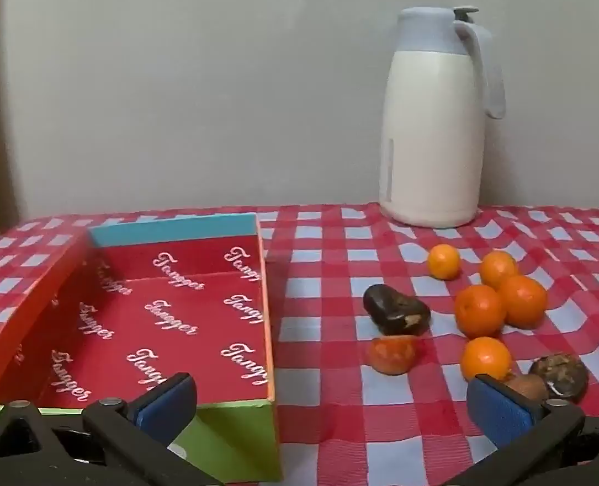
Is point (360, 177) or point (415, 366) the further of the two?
point (360, 177)

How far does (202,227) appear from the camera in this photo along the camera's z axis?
0.369 metres

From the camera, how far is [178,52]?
0.540 m

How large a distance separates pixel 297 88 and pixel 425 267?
0.320 metres

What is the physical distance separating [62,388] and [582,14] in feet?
2.618

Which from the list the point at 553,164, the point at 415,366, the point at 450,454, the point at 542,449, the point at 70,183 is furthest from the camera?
the point at 70,183

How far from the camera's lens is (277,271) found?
39.1cm

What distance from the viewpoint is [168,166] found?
604 mm

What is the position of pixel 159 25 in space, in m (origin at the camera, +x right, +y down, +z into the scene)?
(-0.210, -0.323, 0.525)

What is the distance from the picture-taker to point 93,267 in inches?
13.85

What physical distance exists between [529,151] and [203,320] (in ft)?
1.762

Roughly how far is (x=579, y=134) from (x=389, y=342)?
549 mm

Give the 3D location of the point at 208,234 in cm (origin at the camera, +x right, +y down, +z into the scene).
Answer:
(-8.3, -0.9, 37.1)

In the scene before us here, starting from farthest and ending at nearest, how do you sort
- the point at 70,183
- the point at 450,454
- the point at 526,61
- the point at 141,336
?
the point at 70,183
the point at 526,61
the point at 141,336
the point at 450,454

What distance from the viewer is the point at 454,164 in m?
0.447

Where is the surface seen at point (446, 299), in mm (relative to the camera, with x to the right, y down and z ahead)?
(124, 47, 331)

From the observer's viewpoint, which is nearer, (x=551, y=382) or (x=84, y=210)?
(x=551, y=382)

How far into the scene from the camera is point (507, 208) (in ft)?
1.794

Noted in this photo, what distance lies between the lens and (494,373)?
21.7 cm

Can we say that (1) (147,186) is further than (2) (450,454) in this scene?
Yes

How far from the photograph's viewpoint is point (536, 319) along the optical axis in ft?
0.892

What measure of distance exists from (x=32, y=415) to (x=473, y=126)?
1.561 ft

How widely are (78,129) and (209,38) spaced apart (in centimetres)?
25.7
